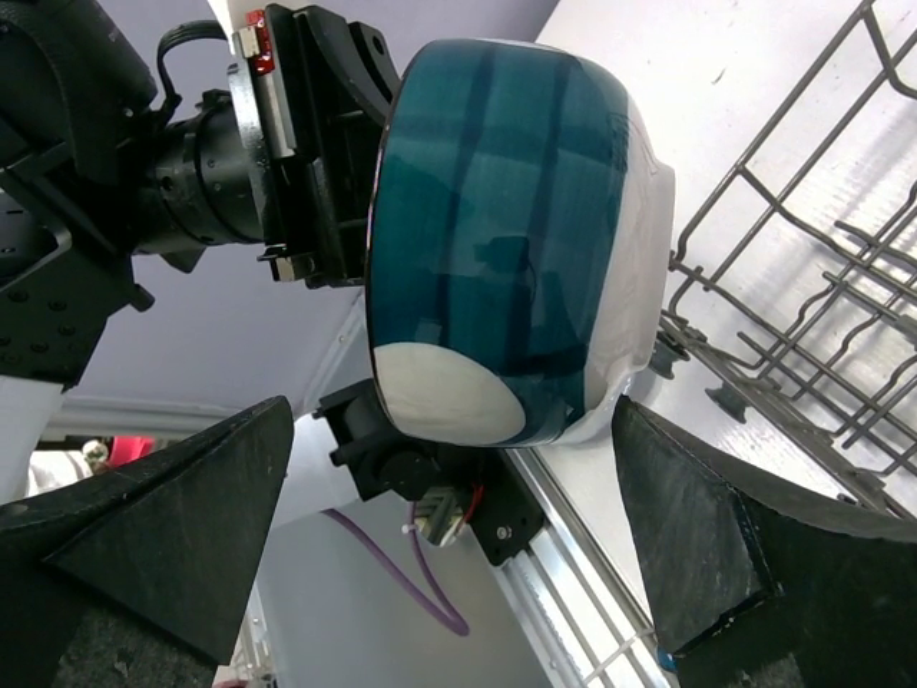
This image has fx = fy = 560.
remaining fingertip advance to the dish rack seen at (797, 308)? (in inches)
6.1 in.
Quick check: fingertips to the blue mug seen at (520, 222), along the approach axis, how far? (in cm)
1.0 cm.
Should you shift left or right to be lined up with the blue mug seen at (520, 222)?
Right.
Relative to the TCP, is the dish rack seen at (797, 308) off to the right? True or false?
True.
